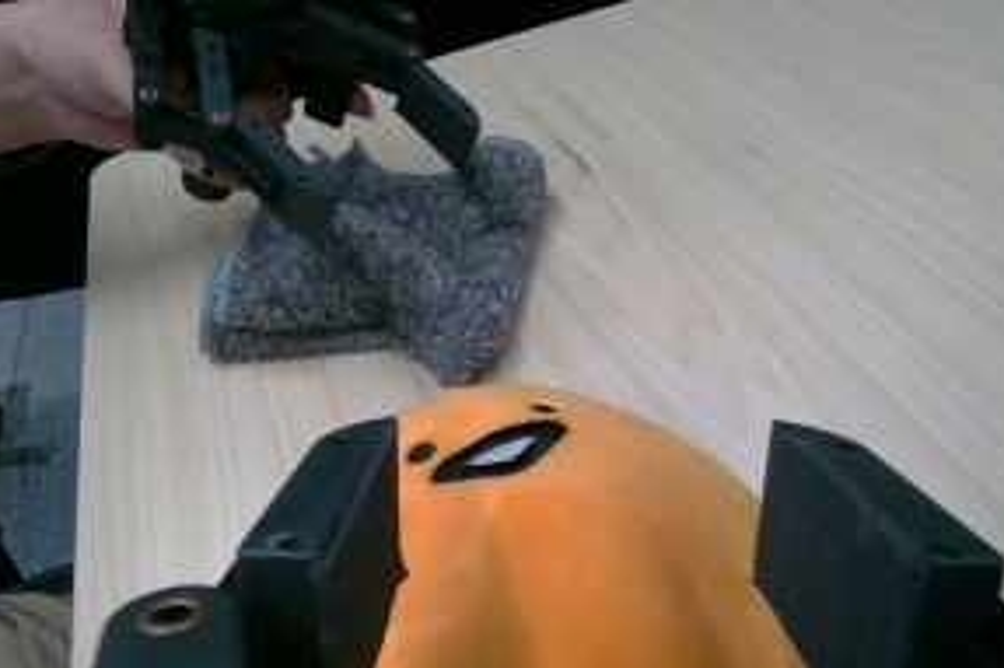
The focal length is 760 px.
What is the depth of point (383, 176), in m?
0.391
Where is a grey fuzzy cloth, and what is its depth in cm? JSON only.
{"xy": [407, 288], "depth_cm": 30.2}
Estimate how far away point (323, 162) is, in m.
0.389
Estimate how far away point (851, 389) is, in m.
0.274
